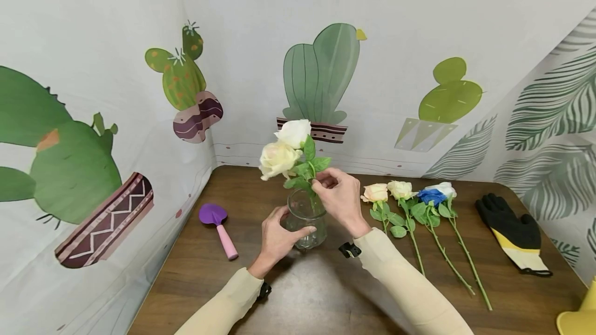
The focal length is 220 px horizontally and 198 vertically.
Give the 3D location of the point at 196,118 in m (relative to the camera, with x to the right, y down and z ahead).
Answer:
(-0.246, -0.130, 0.525)

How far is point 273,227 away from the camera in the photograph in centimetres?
46.3

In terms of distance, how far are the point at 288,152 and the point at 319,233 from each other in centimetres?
28.2

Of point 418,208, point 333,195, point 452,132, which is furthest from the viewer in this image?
point 418,208

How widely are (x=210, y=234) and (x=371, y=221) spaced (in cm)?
45.5

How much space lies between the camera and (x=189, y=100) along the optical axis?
1.572 feet

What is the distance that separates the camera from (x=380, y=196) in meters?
0.638

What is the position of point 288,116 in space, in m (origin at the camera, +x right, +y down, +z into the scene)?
(-0.028, -0.146, 0.562)

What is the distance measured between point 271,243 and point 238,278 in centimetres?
9.1

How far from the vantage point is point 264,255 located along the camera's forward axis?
44.3 cm

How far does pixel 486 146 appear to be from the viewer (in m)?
0.598

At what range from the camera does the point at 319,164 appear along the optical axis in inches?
17.31

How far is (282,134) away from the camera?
1.316 ft

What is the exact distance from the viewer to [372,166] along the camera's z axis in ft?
2.322

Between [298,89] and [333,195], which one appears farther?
[298,89]

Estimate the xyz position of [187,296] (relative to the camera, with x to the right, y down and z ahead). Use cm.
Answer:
(-25.0, 32.2, 49.2)

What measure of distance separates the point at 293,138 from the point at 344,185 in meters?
0.134

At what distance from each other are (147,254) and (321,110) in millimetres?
545

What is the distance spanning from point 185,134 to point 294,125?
0.977 ft

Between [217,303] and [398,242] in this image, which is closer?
[217,303]

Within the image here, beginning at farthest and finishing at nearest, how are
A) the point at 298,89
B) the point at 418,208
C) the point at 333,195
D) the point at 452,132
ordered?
1. the point at 418,208
2. the point at 452,132
3. the point at 298,89
4. the point at 333,195

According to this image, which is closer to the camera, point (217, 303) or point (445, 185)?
point (217, 303)

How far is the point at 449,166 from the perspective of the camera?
0.680 metres
